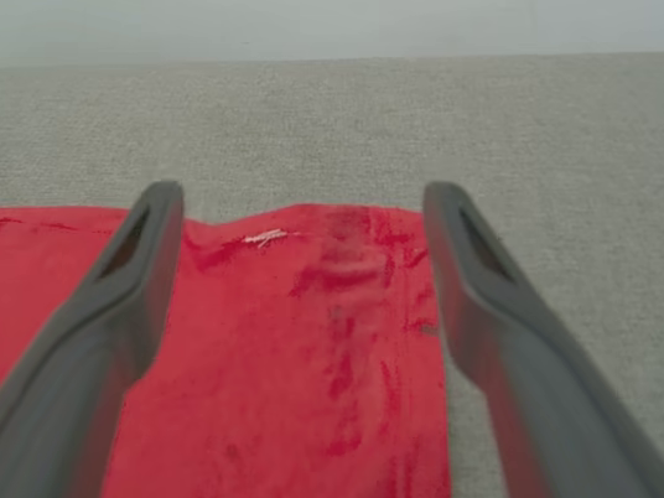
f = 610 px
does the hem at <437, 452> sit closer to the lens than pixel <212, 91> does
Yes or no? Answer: Yes.
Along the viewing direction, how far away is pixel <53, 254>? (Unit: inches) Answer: 11.0 inches.
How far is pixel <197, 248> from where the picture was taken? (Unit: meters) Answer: 0.272 meters.
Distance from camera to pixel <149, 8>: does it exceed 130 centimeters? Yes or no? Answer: No.
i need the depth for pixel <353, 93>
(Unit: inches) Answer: 15.2 inches.
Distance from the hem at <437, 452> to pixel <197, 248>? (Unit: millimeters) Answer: 131 millimeters.
